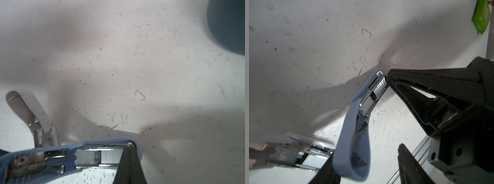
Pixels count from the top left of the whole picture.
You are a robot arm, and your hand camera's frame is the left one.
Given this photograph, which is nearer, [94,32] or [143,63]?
[143,63]

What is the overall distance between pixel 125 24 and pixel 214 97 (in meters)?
0.123

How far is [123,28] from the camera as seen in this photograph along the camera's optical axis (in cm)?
13.6

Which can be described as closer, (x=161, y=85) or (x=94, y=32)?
(x=161, y=85)

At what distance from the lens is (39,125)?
14.5cm

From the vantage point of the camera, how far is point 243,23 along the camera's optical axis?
0.059 metres

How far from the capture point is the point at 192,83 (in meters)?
0.098

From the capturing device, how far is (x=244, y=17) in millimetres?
56

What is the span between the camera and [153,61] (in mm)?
115

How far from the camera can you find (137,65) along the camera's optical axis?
122 mm

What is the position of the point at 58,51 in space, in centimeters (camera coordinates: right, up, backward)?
(-10.0, 6.0, -17.7)

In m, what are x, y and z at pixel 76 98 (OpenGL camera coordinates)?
(-0.061, -0.008, -0.149)

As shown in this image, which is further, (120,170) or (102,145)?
(102,145)

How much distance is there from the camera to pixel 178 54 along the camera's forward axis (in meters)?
0.106

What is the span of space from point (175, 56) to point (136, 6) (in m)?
0.080

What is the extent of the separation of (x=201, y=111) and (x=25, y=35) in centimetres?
31.2

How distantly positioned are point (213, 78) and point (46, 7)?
286 mm
